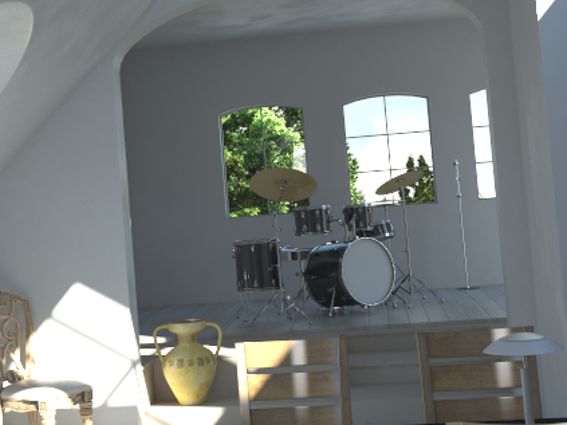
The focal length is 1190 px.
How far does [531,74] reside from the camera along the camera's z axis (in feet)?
24.0

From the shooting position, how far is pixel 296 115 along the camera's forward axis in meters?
13.5

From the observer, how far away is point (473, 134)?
43.8 feet

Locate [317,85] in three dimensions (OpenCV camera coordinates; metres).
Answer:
(0.37, -1.43, 13.37)

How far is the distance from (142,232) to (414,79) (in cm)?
351

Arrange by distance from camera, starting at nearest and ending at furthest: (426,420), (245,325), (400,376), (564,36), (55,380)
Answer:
(426,420) < (564,36) < (55,380) < (400,376) < (245,325)

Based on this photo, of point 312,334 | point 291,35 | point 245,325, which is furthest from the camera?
point 291,35

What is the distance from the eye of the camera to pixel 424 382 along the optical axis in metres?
4.93

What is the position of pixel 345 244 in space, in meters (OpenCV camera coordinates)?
(0.56, 0.29, 11.08)

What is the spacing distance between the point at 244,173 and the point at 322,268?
2.72 meters

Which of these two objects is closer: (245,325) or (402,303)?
(245,325)

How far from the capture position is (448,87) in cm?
1327

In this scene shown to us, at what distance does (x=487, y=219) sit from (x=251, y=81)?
118 inches

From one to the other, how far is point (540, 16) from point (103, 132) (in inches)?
124

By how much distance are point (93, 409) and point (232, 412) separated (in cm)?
106

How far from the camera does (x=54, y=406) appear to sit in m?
7.68

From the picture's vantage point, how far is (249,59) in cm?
1342

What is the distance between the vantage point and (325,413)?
16.3 feet

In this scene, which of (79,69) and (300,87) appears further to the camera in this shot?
(300,87)

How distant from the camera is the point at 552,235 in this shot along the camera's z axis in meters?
7.06

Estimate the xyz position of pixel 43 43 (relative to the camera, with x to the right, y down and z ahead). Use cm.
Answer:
(-143, -101, 696)

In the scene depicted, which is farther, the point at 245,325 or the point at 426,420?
the point at 245,325

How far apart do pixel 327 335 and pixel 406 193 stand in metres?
3.98
